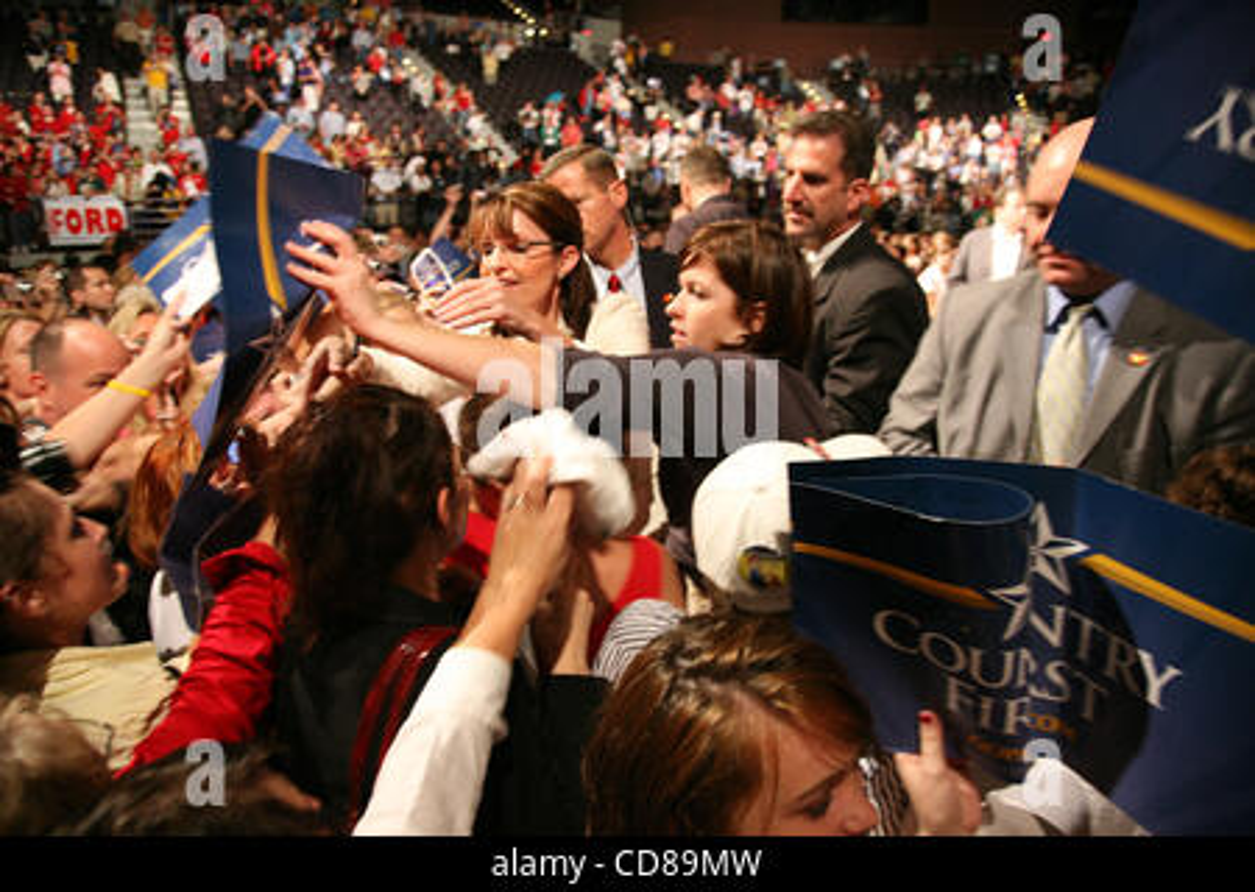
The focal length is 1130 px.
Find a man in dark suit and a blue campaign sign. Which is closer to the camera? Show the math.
Man in dark suit: at (849, 271), depth ~ 215.2 cm
Blue campaign sign: at (246, 321), depth ~ 117.4 cm
Comparison: 117.4 < 215.2
Closer: blue campaign sign
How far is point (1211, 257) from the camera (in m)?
0.895
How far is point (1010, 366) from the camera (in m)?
1.578
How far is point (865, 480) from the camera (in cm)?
97.5
